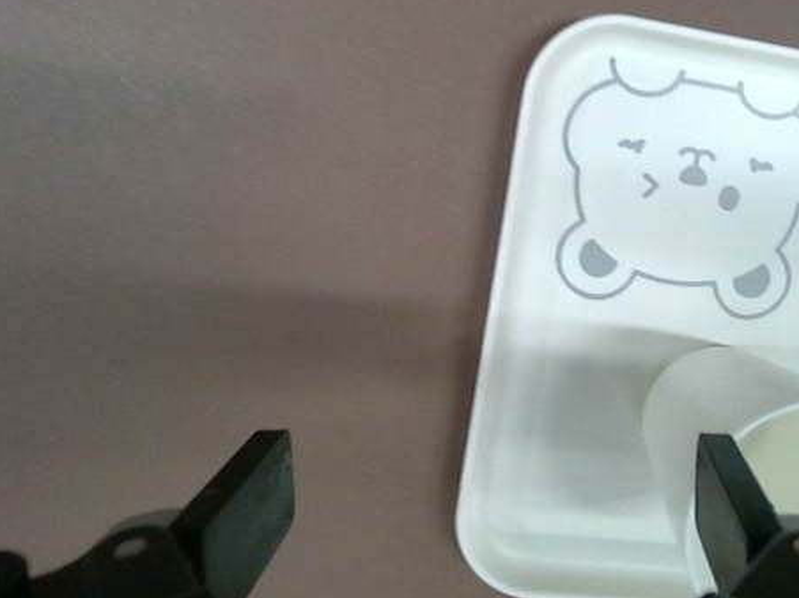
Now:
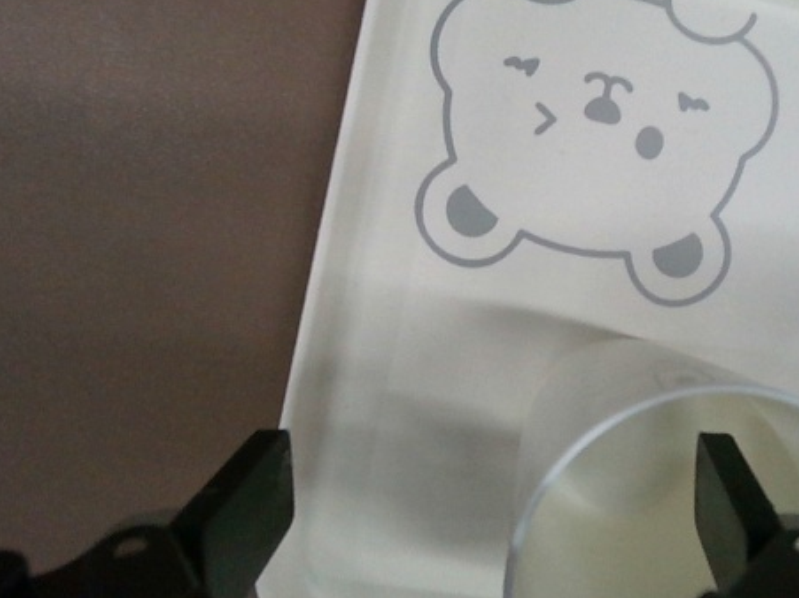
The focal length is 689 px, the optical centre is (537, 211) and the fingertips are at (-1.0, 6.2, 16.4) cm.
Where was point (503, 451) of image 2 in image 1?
[629, 432]
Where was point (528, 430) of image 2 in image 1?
[650, 417]
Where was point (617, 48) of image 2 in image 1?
[703, 127]
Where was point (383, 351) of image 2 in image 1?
[536, 366]
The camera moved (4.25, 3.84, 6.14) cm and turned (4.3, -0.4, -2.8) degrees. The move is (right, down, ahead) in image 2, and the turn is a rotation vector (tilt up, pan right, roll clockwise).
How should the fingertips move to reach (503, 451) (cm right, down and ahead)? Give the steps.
Same point in image 1: (629, 432)
Lens distortion: small
Without the rotation = (629, 432) rotated by (-4.3, 0.4, 2.8) degrees = (624, 495)
Shift in x = 624 - 503 = 121 px
Pixels from centre = 624 - 537 = 87 px
Depth = (focal length · move right - pixels from centre · move ahead) / shift = (689 · 4.25 - 87 · 6.14) / 121 = (2928.25 - 534.18) / 121 = 2394.07 / 121 = 19.8 cm
Right of the camera = (x - centre x) · depth / focal length = (503 - 537) · 19.8 / 689 = -1.0 cm
Down from the camera = (y - centre y) · depth / focal length = (451 - 211) · 19.8 / 689 = 6.9 cm
From the fingertips = (right, down, depth) - fingertips = (-1.0, 6.9, 19.8) - (-1.0, 6.2, 16.4) = (0.0, 0.7, 3.4) cm
Would closing now pinch that exact spot? no
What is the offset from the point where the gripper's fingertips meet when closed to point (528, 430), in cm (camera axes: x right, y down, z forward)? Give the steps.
Same point in image 1: (650, 417)
Lens distortion: small
Without the rotation = (650, 417) rotated by (-4.3, 0.4, 2.8) degrees = (646, 481)
Shift in x = 646 - 528 = 118 px
Pixels from centre = 646 - 537 = 109 px
Depth = (focal length · move right - pixels from centre · move ahead) / shift = (689 · 4.25 - 109 · 6.14) / 118 = (2928.25 - 669.26) / 118 = 2258.99 / 118 = 19.1 cm
Right of the camera = (x - centre x) · depth / focal length = (528 - 537) · 19.1 / 689 = -0.2 cm
Down from the camera = (y - centre y) · depth / focal length = (430 - 211) · 19.1 / 689 = 6.1 cm
From the fingertips = (right, down, depth) - fingertips = (-0.2, 6.1, 19.1) - (-1.0, 6.2, 16.4) = (0.8, -0.1, 2.7) cm
Would closing now pinch that exact spot? no
